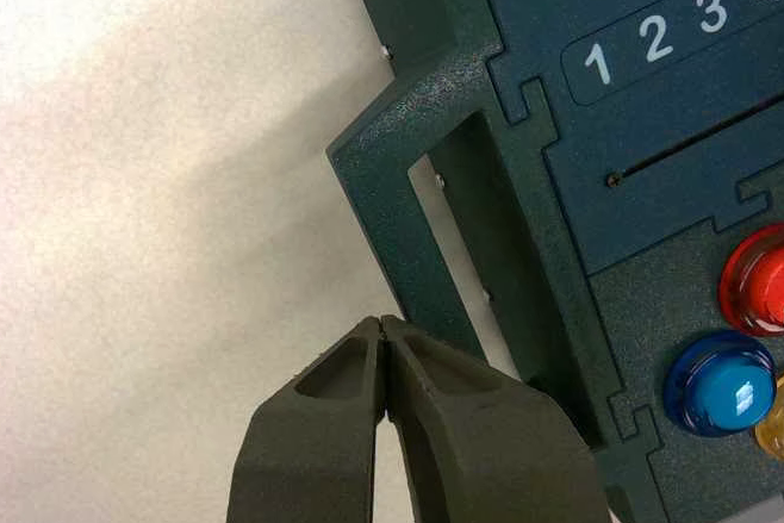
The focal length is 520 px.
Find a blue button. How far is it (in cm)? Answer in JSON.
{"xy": [719, 384], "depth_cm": 14.9}
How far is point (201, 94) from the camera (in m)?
0.183
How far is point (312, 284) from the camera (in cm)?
20.2
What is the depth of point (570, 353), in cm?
15.1
